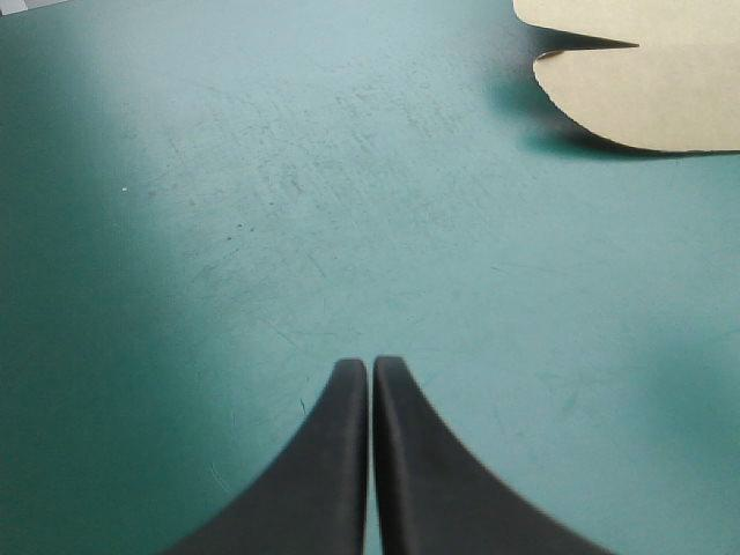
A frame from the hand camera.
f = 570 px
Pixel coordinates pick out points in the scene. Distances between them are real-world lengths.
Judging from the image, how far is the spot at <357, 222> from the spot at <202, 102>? 21.1 centimetres
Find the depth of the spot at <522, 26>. 58.4 centimetres
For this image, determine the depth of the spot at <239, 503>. 6.9 centimetres
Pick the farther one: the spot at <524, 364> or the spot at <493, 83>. the spot at <493, 83>
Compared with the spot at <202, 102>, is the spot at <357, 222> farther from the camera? nope
